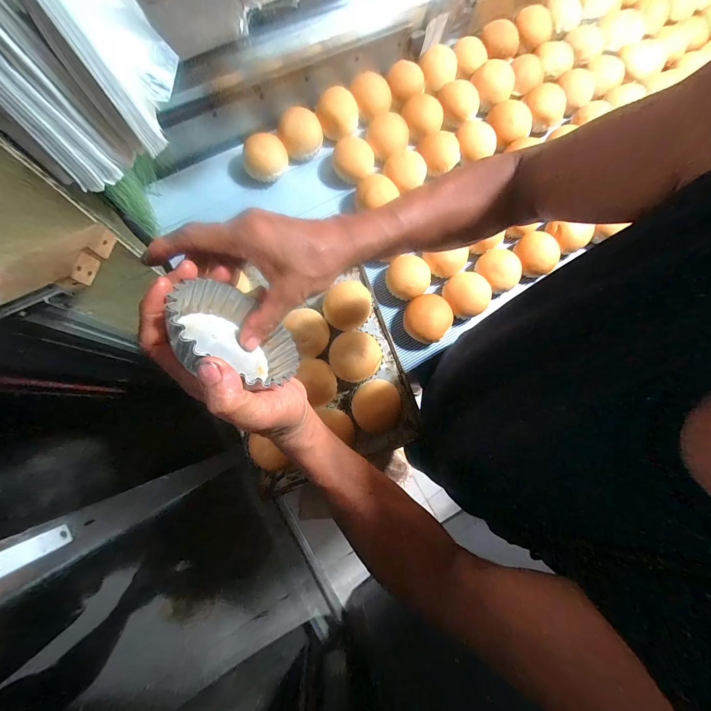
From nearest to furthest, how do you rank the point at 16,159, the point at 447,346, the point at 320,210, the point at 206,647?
the point at 16,159 < the point at 447,346 < the point at 320,210 < the point at 206,647

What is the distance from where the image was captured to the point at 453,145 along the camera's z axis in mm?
639

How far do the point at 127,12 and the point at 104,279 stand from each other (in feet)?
1.18

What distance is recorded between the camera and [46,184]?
1.183 feet

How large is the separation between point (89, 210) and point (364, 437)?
54.3 centimetres

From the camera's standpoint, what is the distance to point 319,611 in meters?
1.14

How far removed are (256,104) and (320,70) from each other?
148 mm

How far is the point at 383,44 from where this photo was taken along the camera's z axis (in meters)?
0.64

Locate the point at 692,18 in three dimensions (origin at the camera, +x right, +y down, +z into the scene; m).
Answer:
(0.822, -0.822, 0.744)

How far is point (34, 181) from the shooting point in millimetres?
352

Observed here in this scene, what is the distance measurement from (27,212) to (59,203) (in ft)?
0.12

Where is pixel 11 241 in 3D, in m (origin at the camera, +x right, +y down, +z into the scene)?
(-0.437, -0.145, 0.388)

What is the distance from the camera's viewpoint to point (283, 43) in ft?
1.87

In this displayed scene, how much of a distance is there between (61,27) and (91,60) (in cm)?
2.8

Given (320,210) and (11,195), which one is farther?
(320,210)

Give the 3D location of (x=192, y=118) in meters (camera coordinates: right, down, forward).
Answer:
(-0.302, -0.440, 0.565)

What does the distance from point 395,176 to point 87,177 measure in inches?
20.91

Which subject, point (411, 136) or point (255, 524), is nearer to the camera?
point (411, 136)

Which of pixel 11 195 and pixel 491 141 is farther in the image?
pixel 491 141

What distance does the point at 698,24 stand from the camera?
74.3cm

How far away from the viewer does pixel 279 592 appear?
1.17 meters

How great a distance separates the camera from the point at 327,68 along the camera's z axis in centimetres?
62.1

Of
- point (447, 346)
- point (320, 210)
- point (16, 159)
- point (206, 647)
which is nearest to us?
point (16, 159)
